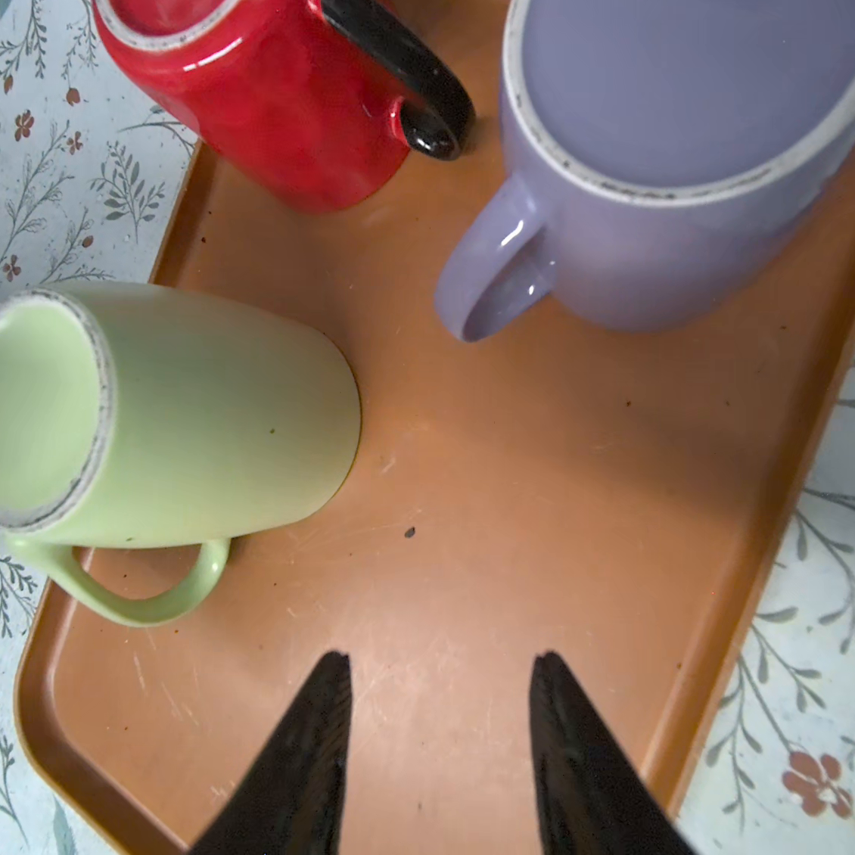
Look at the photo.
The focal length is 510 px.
Does a push to the left in the image carry the green mug at (157, 415) toward or away from the purple mug at (697, 68)?

away from

If you pan a magnifier downward starting at the photo's top edge, which of the purple mug at (697, 68) or the green mug at (157, 415) does it pass over first?

the purple mug

Which way should the wrist shift in the image, left or right, to go from hovering above the purple mug at (697, 68) to hovering above the red mug at (263, 39)?

left

Relative to the red mug at (263, 39), which way, left or right in the camera view, is the gripper's sideways misalignment?

right

